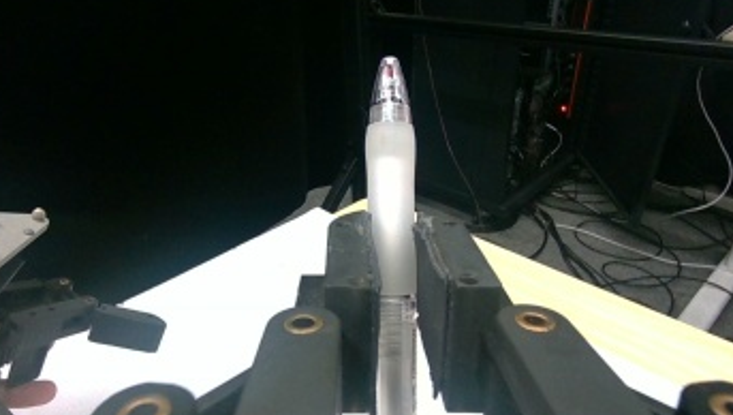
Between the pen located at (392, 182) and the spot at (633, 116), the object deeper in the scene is the spot at (633, 116).
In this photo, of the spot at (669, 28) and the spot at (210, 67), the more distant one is the spot at (669, 28).
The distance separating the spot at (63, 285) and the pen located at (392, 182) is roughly 23.8 centimeters.
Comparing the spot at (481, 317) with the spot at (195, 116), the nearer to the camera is the spot at (481, 317).
